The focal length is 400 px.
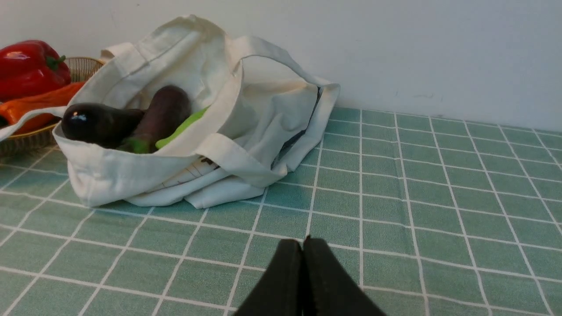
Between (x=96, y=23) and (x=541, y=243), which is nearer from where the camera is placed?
(x=541, y=243)

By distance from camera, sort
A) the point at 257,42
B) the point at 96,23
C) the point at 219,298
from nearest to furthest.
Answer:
the point at 219,298 < the point at 257,42 < the point at 96,23

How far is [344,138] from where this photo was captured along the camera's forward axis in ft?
1.634

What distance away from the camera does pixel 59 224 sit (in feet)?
1.124

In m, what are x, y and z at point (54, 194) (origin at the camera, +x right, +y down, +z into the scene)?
(-0.211, 0.030, 0.373)

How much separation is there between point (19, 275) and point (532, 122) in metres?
0.626

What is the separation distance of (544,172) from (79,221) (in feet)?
1.681

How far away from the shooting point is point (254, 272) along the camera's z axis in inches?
12.56

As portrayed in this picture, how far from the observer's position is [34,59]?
43.6 cm

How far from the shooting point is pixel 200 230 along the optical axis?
350 millimetres

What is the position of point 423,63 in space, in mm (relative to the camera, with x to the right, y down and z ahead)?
(187, -130, 525)

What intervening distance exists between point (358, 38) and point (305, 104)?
0.401 feet

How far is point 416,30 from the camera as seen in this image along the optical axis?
500 millimetres

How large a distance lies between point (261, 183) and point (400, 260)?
0.470ft

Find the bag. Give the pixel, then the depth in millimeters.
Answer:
(264, 109), 441 millimeters

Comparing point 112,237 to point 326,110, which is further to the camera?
point 326,110

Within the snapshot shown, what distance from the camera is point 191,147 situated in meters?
0.356

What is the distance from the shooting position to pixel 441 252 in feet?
1.169
